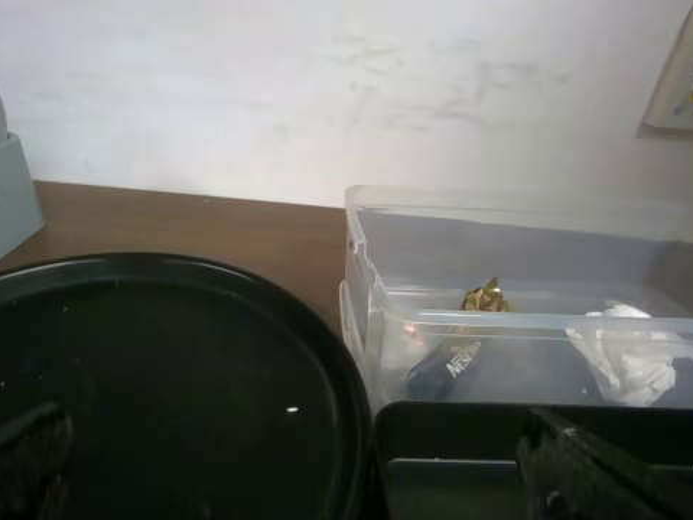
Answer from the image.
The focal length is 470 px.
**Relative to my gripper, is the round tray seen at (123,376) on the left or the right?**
left

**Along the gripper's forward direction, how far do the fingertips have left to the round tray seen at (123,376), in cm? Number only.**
19

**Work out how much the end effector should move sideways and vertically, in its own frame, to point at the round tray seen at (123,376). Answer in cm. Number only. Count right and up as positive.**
-12, -14

